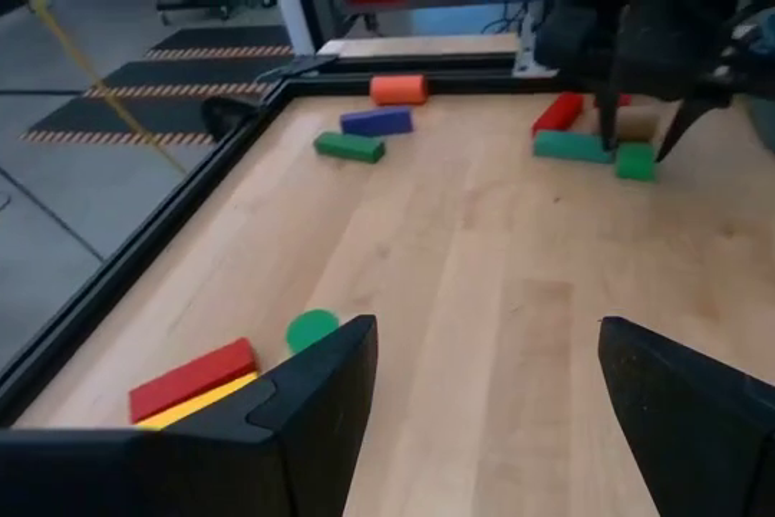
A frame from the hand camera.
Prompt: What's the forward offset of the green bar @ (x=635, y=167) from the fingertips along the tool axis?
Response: about 0.307m

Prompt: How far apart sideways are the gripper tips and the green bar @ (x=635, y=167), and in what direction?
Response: 0.151m right

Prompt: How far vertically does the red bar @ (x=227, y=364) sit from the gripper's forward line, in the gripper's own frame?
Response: 0.106m down

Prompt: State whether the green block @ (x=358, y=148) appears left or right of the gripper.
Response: left

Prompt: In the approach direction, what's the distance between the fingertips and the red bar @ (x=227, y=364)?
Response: about 0.159m

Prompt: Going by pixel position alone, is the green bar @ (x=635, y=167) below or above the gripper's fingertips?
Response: above

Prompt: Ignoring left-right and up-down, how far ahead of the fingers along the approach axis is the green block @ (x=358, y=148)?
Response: about 0.376m

